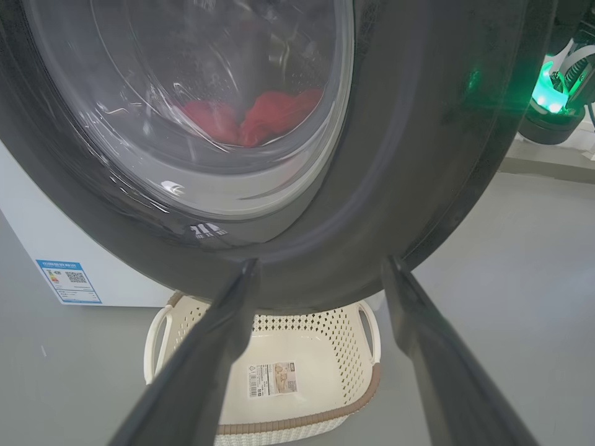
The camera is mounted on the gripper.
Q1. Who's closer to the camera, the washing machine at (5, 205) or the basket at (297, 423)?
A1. The basket.

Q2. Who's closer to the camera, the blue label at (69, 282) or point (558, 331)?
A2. The blue label at (69, 282).

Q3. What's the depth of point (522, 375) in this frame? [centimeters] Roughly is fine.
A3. 51 cm.

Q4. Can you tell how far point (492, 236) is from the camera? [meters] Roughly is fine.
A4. 0.83 m.

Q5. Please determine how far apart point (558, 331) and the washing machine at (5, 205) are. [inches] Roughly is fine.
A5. 39 in.

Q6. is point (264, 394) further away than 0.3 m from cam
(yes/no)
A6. Yes.

